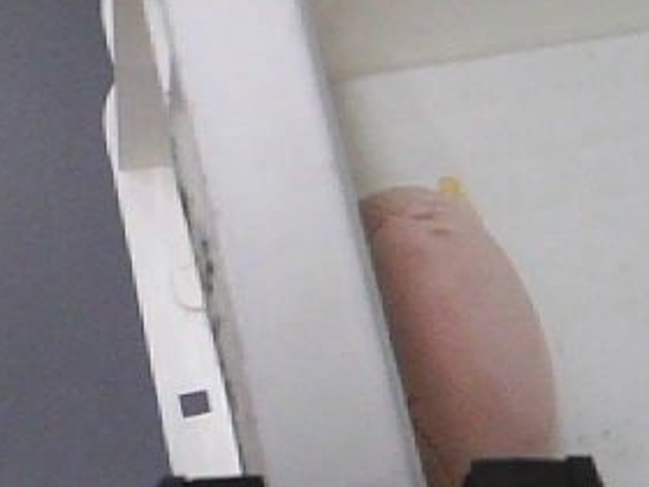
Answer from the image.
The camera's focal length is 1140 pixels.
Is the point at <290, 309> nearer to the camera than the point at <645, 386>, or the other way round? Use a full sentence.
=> Of the point at <645, 386> and the point at <290, 309>, the lower depth value goes to the point at <290, 309>.
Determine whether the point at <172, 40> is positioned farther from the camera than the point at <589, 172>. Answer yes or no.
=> No
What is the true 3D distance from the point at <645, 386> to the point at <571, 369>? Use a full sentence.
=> The distance of the point at <645, 386> from the point at <571, 369> is about 0.026 meters.
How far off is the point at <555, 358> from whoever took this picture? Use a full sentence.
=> From the viewpoint of this photo, the point at <555, 358> is 0.359 meters away.
